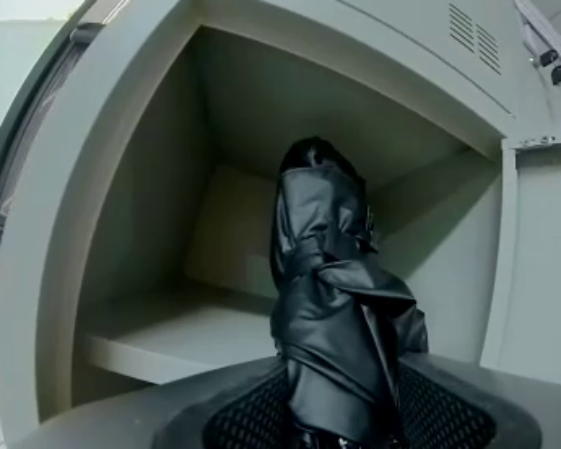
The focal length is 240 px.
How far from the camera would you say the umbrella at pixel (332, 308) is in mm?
87
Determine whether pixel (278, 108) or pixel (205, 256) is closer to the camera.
pixel (278, 108)
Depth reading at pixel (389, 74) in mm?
139
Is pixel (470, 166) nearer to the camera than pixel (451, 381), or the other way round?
pixel (451, 381)
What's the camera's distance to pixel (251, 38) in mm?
143
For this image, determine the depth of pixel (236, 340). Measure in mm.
202
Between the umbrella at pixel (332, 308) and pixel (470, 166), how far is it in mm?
213
